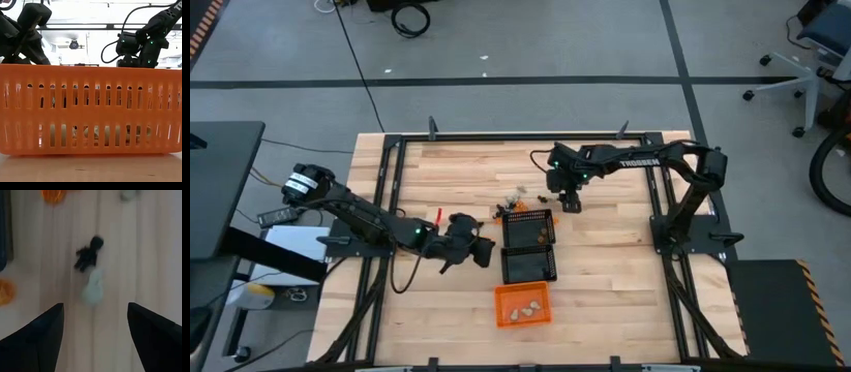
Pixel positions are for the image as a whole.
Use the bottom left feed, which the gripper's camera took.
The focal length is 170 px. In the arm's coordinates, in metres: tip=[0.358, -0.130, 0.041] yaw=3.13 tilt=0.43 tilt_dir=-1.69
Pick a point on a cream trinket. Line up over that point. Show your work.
Cream trinket: pixel (92, 289)
Where the gripper would land: (87, 305)
Gap right in the picture ≈ 0.004 m
Gap up in the picture ≈ 0.014 m
Picture right, in the arm's axes = (cos(yaw), sin(yaw)) = (cos(3.13), sin(3.13)) = (-1.000, 0.012)
Picture up, in the arm's axes = (-sin(yaw), cos(yaw)) = (-0.012, -1.000)
Move = gap right × picture right + gap up × picture up = 0.004 × (-1.000, 0.012) + 0.014 × (-0.012, -1.000) = (-0.004, -0.014) m
New position = tip + move = (0.358, -0.130) + (-0.004, -0.014) = (0.354, -0.144) m
Distance to move = √((-0.004)² + (-0.014)²) = 0.015 m
Lined up to begin with (within 0.02 m)? 0.015 < 0.02, so yes
